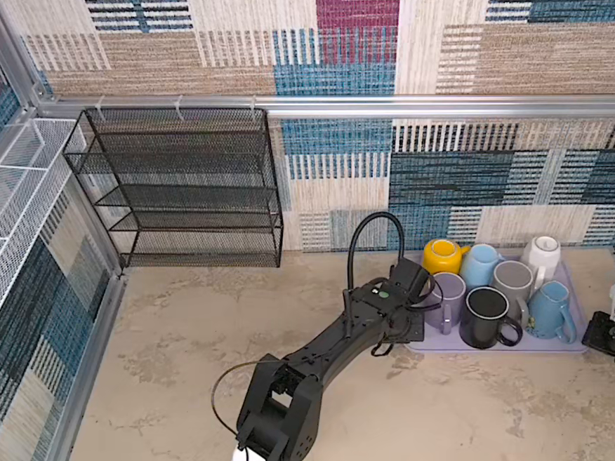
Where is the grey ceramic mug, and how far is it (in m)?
(516, 278), 1.030 m
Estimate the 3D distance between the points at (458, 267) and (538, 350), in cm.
23.3
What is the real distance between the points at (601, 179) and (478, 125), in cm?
31.1
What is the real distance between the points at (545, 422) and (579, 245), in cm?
50.3
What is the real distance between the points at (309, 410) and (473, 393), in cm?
45.4
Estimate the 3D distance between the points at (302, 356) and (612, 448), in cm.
60.2
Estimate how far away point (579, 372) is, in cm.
103.6
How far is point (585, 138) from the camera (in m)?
1.055
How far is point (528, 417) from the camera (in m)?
0.973
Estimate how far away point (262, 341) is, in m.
1.091
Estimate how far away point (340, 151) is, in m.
1.075
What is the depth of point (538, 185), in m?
1.148
